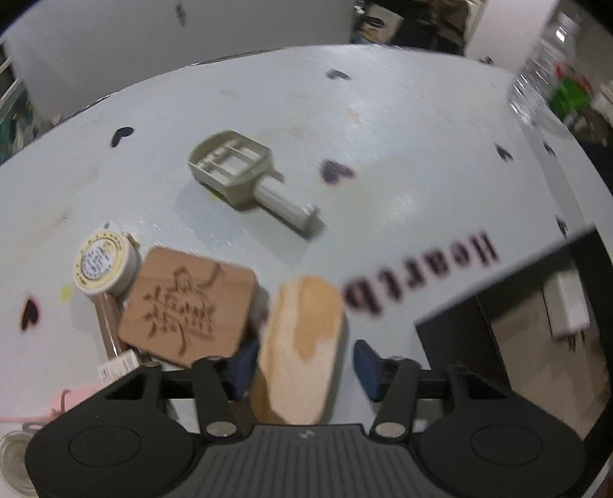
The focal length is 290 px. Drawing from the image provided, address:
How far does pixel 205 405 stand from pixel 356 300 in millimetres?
130

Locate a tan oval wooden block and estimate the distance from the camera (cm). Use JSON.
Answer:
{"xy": [303, 345], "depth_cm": 14.2}

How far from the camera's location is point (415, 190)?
0.222 m

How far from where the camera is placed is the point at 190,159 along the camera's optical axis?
189 millimetres

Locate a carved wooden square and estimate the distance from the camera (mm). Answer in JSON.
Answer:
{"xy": [188, 310], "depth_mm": 152}

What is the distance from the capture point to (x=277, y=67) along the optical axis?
0.279 m

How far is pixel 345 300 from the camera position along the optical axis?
0.600 feet

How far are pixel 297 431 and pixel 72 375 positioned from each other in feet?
0.617

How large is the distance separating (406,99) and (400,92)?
0.014m

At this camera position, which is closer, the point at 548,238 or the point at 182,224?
the point at 182,224

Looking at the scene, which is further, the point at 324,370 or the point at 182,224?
the point at 182,224

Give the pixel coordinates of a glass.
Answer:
(15, 460)

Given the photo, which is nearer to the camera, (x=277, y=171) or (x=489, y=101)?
(x=277, y=171)

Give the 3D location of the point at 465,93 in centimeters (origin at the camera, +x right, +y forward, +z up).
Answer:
(23.7, 30.8, 27.6)

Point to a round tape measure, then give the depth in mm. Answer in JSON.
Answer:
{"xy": [102, 264], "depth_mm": 159}

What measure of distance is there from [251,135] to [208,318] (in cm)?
17.0

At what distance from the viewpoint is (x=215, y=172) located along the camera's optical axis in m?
0.187

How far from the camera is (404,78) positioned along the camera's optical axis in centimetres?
29.7

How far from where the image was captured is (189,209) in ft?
0.650

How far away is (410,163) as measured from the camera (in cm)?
23.4

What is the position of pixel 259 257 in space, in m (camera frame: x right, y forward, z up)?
(-0.031, 0.189, 0.015)
